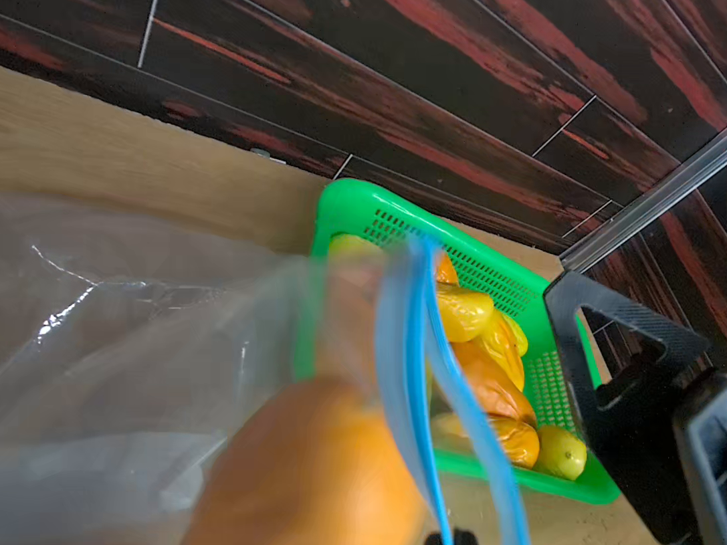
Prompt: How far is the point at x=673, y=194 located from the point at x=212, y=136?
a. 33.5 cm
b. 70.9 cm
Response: b

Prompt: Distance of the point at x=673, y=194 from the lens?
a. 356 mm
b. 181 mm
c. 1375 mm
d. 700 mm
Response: d

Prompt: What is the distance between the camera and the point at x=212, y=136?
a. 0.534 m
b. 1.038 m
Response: a

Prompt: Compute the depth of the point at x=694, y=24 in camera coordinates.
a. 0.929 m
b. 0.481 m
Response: b

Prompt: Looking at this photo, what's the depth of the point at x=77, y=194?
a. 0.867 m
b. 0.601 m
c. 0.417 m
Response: c

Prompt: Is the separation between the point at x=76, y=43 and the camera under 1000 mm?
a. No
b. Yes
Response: b

